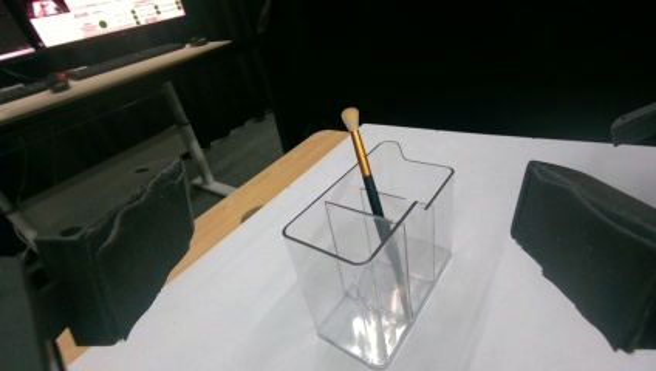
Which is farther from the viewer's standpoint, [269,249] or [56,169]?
[56,169]

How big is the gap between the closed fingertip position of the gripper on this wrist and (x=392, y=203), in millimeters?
145

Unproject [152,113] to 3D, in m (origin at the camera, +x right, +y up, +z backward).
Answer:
(-0.883, 0.364, -1.679)

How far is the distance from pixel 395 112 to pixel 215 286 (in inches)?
29.27

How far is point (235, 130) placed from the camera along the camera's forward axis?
8.420ft

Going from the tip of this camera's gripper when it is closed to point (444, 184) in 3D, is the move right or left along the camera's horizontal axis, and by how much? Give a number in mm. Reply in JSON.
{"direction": "right", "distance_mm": 74}

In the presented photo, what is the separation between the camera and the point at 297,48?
47.53 inches

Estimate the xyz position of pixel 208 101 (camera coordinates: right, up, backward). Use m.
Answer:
(-0.822, 0.581, -2.294)

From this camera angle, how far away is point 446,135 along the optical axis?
496 mm

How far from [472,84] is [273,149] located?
1632mm

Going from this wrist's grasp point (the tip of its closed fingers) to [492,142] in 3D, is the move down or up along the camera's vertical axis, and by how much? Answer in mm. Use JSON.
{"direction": "up", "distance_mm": 60}

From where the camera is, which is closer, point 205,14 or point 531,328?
point 531,328

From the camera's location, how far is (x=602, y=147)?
39.3cm

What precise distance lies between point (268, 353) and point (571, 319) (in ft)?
0.71

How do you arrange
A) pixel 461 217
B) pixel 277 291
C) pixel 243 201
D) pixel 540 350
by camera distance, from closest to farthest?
pixel 540 350 → pixel 277 291 → pixel 461 217 → pixel 243 201

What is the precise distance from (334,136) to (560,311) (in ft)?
1.44

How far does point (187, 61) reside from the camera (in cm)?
109.6

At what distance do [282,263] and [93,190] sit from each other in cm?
149.9

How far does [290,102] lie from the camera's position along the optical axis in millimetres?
1456

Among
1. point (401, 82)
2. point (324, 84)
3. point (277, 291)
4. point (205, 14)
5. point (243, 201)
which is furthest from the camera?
point (205, 14)

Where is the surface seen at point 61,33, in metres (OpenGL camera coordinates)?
(-1.010, 0.579, -1.260)

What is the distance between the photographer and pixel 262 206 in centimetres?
45.2

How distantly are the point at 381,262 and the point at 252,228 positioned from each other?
0.24m

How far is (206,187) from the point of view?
6.048 ft

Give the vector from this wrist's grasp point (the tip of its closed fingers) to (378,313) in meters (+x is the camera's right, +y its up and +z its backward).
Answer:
(0.020, -0.073, -0.085)

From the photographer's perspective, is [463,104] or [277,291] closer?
[277,291]

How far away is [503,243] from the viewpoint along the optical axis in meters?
0.30
